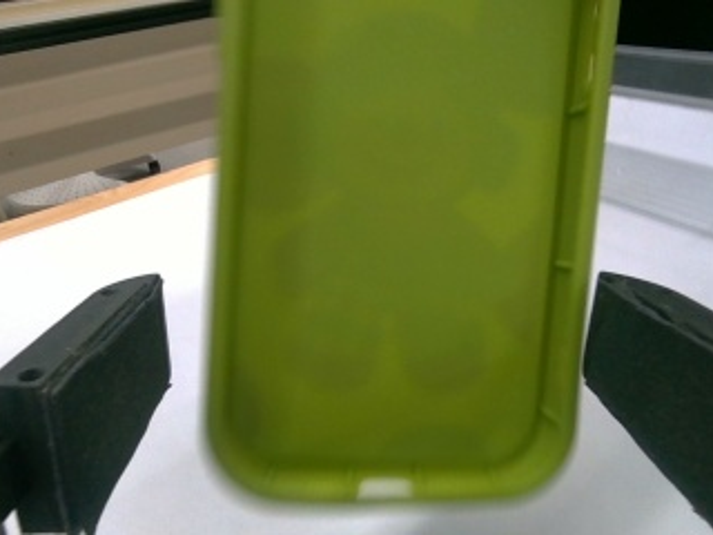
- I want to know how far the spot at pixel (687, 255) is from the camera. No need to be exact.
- 27 cm.
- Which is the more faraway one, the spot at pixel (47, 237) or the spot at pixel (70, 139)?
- The spot at pixel (70, 139).
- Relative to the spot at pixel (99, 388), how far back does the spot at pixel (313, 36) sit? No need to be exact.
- 4 cm.
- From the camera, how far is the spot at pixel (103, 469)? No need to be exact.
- 7 cm.
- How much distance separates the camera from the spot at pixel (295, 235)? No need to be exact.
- 11 cm.
